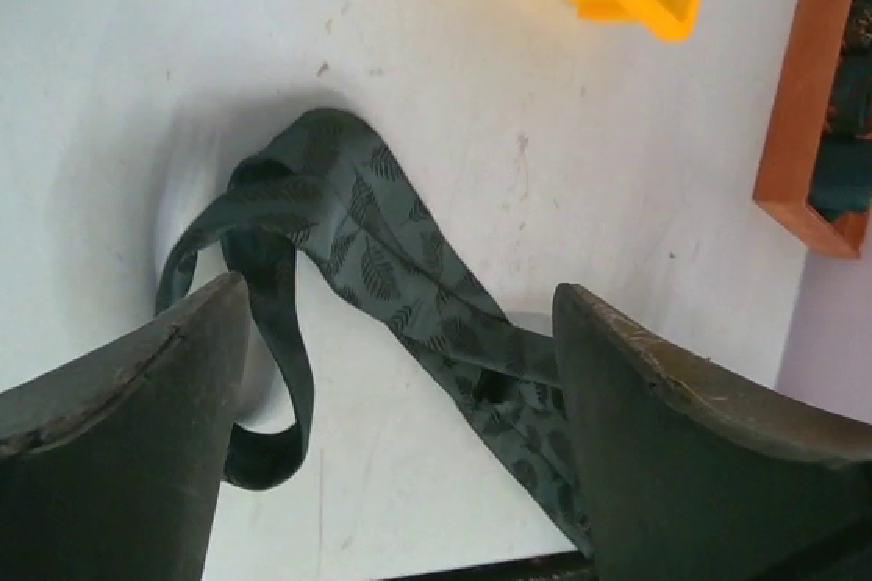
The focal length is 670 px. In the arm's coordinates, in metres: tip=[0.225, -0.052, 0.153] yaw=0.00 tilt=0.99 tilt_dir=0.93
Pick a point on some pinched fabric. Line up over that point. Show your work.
Pinched fabric: pixel (318, 199)
Going straight down, the gripper lands at: (144, 220)
Offset right in the picture: about 0.058 m
Offset up in the picture: about 0.006 m
Picture right, in the arm's axes = (cos(yaw), sin(yaw)) = (cos(0.00), sin(0.00)) = (1.000, 0.000)
Picture up, in the arm's axes = (-sin(yaw), cos(yaw)) = (0.000, 1.000)
Move = offset right * picture right + offset up * picture up = 0.058 * (1.000, 0.000) + 0.006 * (0.000, 1.000) = (0.058, 0.006) m
New position = tip + move = (0.225, -0.052) + (0.058, 0.006) = (0.283, -0.046) m
Length of the move = sqrt(0.058^2 + 0.006^2) = 0.058 m
Lined up before moving (within 0.02 m)? 0.058 >= 0.02, so no
